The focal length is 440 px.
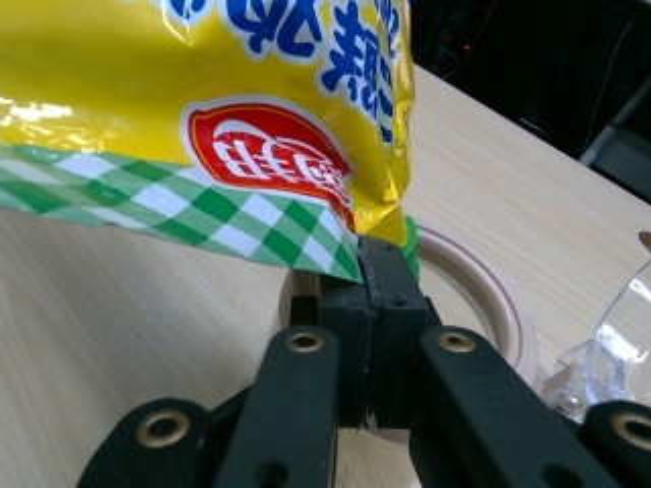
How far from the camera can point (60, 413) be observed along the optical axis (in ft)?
0.554

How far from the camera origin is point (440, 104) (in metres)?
0.516

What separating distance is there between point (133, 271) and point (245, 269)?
5.9 cm

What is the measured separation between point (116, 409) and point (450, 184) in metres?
0.309

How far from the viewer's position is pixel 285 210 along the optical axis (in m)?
0.091

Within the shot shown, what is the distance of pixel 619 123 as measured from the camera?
1462 millimetres

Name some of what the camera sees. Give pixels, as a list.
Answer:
- bag (139,92)
- beige ring-shaped lid (485,295)

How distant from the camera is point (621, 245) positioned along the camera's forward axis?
1.309 feet

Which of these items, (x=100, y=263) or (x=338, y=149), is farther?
(x=100, y=263)

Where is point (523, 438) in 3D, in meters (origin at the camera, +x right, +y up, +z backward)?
(0.024, -0.024, -0.054)

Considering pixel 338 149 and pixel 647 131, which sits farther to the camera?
pixel 647 131

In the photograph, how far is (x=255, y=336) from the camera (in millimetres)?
219

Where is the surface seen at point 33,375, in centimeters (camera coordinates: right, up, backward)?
(-11.9, -5.3, -17.6)

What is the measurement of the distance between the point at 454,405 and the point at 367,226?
82 millimetres

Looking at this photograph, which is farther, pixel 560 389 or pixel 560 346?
pixel 560 346

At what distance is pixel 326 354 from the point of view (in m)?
0.069

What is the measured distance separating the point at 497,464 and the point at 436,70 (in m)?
2.107

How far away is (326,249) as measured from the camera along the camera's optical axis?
0.297 ft
